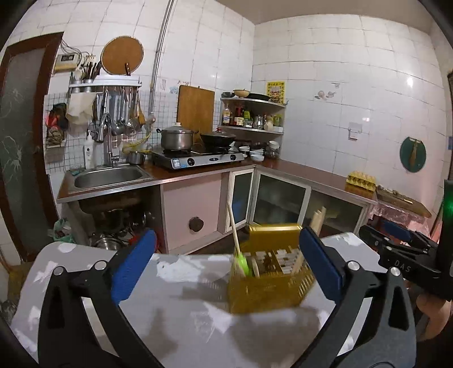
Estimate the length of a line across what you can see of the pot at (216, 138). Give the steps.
True size ≈ 27.7 cm
Edge pixels: (202, 139), (234, 139)
Apparent size = 234 − 202 = 32 px
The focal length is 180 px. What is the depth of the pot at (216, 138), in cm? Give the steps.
Distance from the camera = focal length × true size / apparent size = 180 × 27.7 / 32 = 155.8 cm
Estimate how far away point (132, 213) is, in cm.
128.5
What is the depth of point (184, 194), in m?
1.179
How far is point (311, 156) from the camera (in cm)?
175.3
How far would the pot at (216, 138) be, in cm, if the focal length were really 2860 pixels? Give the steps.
Distance from the camera = focal length × true size / apparent size = 2860 × 27.7 / 32 = 2475.7 cm
